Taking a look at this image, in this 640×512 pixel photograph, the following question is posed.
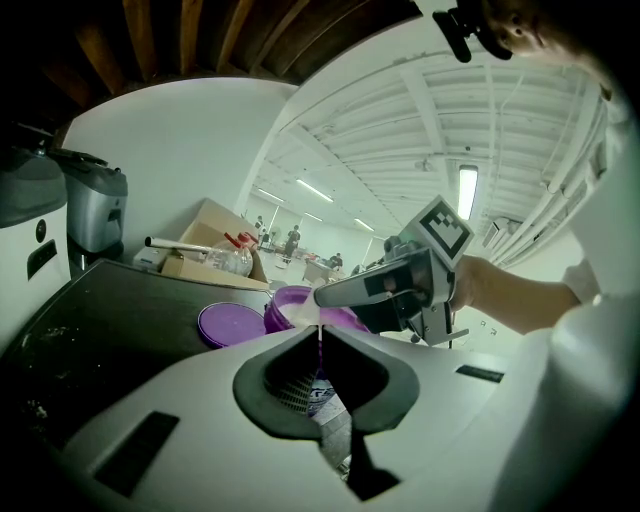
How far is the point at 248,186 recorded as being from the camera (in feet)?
5.28

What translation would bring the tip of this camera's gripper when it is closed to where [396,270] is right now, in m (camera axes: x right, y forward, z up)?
(0.071, 0.034, 0.035)

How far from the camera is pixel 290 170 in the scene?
3.59 metres

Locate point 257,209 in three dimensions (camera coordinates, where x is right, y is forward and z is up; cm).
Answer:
(-224.1, 521.8, 159.5)

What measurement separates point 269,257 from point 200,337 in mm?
5062

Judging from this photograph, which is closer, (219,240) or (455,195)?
(219,240)

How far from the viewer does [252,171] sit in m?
1.38

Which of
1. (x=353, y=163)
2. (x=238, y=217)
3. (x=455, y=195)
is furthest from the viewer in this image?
(x=353, y=163)

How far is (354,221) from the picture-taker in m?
4.62

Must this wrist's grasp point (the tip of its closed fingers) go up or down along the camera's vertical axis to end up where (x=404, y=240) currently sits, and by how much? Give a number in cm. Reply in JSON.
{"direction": "up", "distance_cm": 6.9}

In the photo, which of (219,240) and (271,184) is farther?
(271,184)

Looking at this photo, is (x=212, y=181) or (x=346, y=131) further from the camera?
(x=346, y=131)

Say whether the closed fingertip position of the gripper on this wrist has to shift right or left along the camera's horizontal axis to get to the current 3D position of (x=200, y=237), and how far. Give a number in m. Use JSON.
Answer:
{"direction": "left", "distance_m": 0.893}

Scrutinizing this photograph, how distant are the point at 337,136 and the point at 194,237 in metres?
2.18

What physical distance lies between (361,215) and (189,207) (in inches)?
176.62

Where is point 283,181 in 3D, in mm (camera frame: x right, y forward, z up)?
(-1072, 4308, 2183)

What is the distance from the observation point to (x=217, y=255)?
70.3cm

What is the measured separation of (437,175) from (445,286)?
2538mm

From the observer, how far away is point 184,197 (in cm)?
92.4

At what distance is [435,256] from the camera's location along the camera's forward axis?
0.409 ft

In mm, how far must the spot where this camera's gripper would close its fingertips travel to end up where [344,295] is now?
49

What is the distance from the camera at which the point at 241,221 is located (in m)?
1.27

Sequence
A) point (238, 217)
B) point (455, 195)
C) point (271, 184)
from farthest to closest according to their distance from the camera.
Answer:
point (271, 184), point (455, 195), point (238, 217)

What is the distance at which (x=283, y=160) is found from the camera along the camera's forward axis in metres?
3.15

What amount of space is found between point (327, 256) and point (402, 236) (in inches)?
187.04

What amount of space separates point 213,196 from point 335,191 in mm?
3396

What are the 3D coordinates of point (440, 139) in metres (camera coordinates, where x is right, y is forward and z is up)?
(1.168, 1.009, 1.091)
